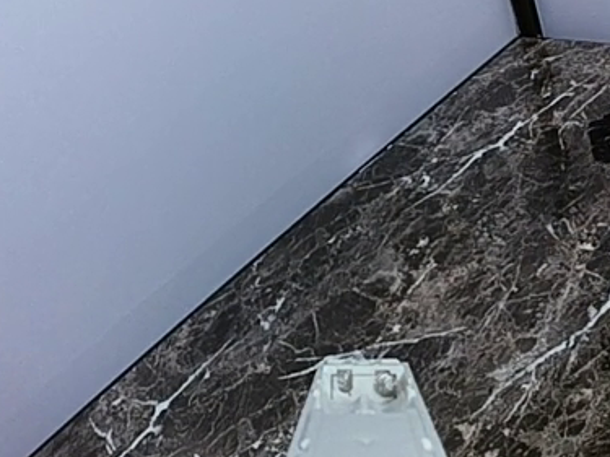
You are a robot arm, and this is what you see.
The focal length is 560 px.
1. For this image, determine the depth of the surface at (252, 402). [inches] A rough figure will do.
~19 in
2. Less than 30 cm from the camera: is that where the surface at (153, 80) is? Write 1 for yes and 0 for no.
0
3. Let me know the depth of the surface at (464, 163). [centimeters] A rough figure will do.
~62 cm
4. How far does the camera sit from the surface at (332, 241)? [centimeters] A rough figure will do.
~61 cm
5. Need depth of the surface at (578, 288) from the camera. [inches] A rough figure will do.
~16 in
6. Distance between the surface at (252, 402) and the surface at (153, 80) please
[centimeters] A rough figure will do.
~34 cm
